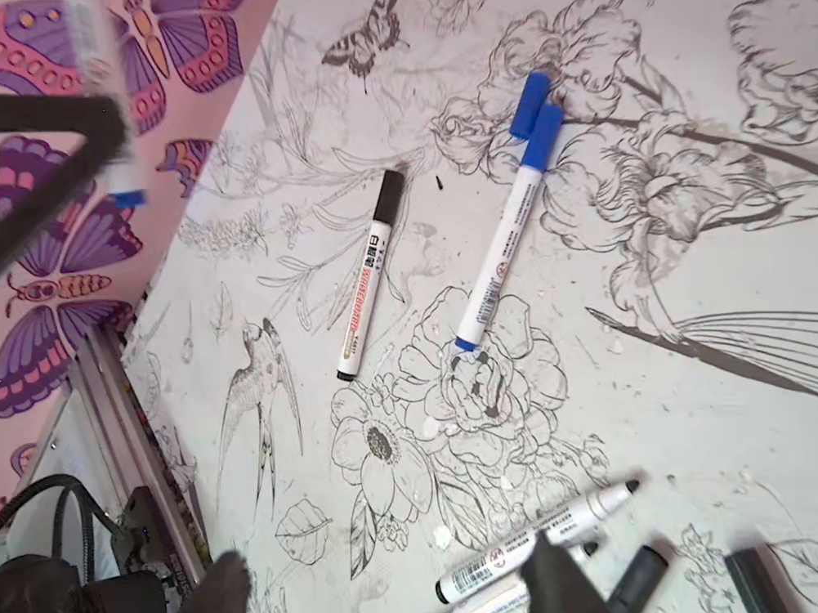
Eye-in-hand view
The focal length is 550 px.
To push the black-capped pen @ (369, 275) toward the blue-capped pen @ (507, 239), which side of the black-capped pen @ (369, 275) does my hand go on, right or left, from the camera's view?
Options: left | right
left

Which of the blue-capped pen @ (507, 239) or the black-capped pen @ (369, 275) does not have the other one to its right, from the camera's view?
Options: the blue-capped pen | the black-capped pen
the blue-capped pen

